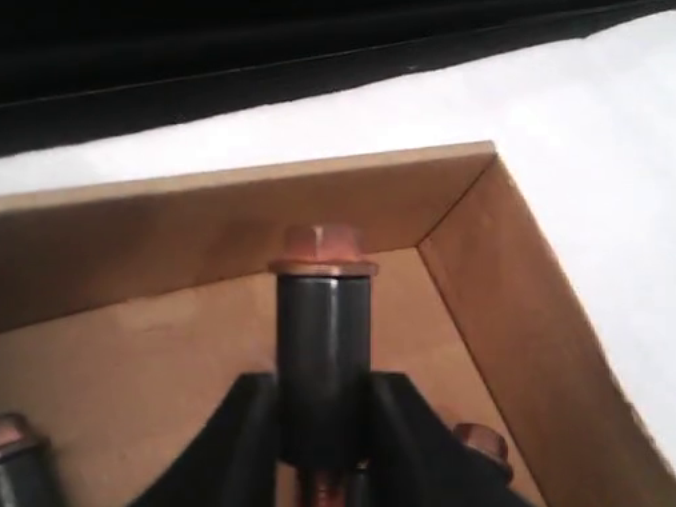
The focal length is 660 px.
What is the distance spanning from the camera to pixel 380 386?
0.357 ft

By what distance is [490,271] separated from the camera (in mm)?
209

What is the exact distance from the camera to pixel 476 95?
306mm

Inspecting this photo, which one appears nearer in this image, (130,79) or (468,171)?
(468,171)

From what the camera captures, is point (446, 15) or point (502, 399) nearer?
point (502, 399)

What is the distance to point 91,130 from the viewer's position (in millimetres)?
214

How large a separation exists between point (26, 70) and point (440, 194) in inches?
5.46

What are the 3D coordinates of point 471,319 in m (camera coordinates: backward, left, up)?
(-0.222, -0.044, -0.022)

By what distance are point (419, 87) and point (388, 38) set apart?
3.1cm

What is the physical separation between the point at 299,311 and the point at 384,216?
3.88 inches

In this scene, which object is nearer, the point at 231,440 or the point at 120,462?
the point at 231,440

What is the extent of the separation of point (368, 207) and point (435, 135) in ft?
0.309

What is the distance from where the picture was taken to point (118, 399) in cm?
17.5

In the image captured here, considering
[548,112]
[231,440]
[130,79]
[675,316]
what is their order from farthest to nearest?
[548,112]
[675,316]
[130,79]
[231,440]

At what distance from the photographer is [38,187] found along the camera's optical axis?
0.195 meters

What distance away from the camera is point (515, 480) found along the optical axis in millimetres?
206

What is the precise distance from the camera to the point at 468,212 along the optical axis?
214mm

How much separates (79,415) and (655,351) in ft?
0.713

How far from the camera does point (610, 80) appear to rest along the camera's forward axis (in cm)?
35.7

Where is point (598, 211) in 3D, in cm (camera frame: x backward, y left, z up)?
(-29.9, -11.6, 1.9)

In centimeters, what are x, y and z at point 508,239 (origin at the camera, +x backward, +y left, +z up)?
(-20.0, -5.1, 0.4)

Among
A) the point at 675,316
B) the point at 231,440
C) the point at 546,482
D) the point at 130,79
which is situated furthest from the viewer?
the point at 675,316
